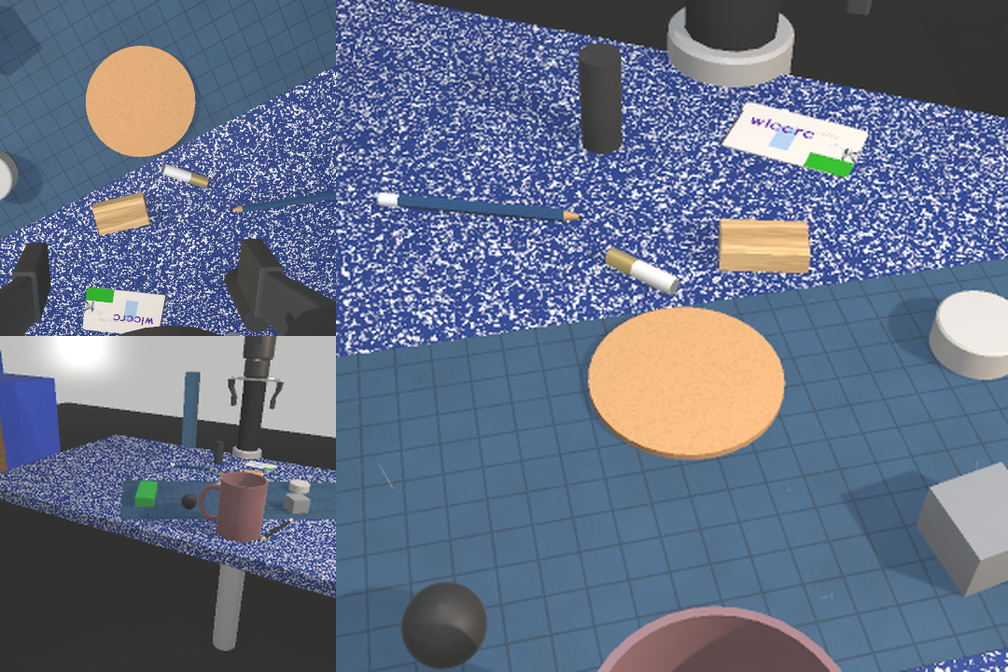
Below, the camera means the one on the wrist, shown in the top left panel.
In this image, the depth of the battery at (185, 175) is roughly 13.2 in.
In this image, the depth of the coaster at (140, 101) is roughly 12.5 in.
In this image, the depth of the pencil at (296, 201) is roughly 14.2 in.
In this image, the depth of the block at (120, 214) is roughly 13.1 in.
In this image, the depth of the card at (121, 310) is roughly 14.9 in.
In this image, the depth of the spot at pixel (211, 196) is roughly 14.0 in.
